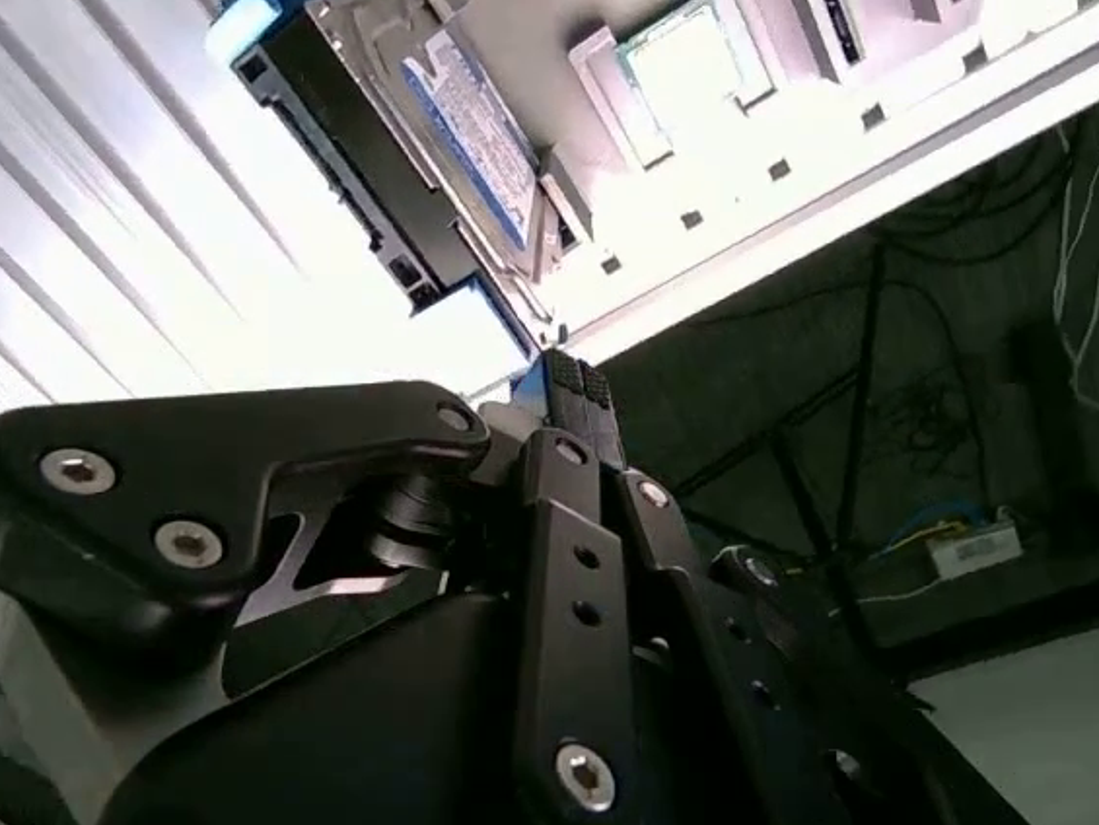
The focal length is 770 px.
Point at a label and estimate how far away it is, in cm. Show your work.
Pixel: (467, 119)
Edges: (424, 42), (530, 212)
Apparent size = √((530 - 424)² + (212 - 42)²) = 200 px
Physical size ≈ 5.8 cm
Depth = focal length × physical size / apparent size = 770 × 5.8 / 200 = 22.3 cm
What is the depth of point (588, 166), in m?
0.313
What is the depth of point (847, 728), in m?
0.100
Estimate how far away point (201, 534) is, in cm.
7.4
